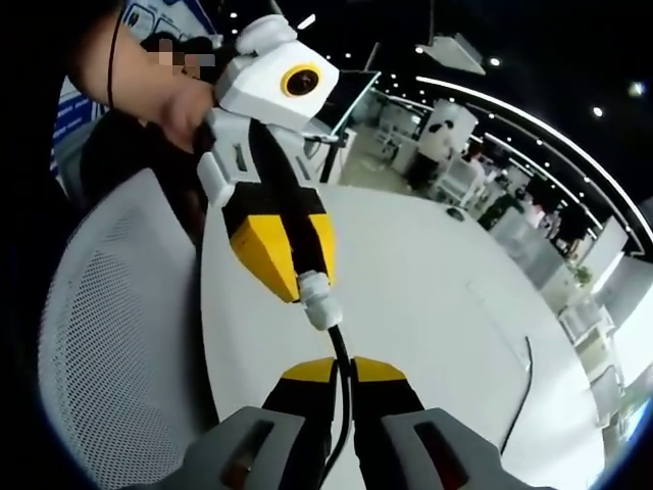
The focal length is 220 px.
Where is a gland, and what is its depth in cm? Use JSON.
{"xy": [318, 302], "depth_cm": 10.5}
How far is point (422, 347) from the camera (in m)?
0.309
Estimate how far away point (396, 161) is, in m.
3.759
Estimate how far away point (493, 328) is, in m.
0.395
